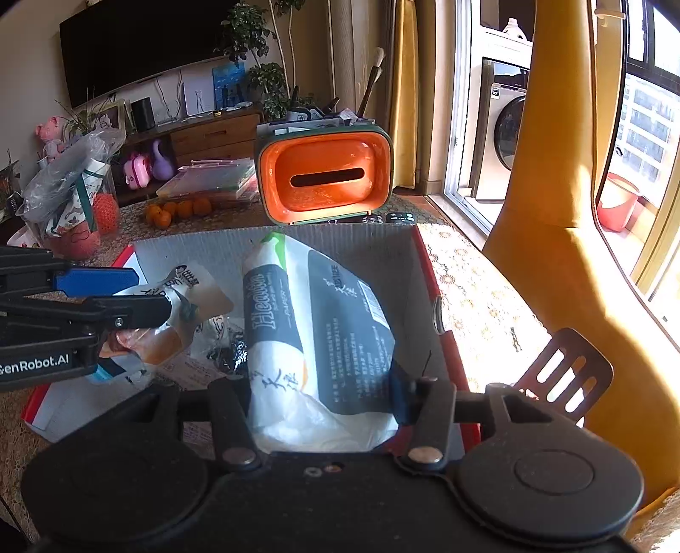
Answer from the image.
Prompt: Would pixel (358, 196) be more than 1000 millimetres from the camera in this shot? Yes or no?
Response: no

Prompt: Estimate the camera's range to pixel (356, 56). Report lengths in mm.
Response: 1267

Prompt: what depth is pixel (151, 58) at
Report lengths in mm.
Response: 1260

